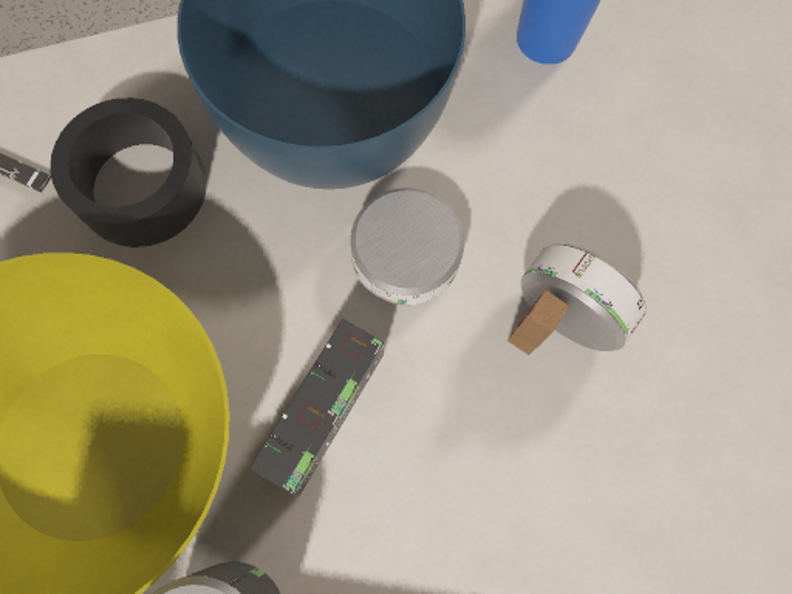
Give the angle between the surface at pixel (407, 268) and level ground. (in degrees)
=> 0
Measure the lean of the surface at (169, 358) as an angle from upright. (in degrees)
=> 35
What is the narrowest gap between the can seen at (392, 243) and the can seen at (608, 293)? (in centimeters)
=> 4.5
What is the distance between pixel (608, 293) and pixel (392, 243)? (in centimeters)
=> 15.7
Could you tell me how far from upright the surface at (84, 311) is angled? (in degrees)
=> 33
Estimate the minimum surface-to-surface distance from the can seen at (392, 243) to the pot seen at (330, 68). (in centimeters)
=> 1.7
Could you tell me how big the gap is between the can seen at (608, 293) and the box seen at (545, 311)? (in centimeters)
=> 0.5
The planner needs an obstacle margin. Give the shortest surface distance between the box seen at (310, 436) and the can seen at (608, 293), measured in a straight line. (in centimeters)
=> 10.8
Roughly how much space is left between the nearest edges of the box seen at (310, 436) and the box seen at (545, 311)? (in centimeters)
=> 9.5
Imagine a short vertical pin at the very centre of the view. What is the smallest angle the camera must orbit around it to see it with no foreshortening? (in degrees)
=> 74
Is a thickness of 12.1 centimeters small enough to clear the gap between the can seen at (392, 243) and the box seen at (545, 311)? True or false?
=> false
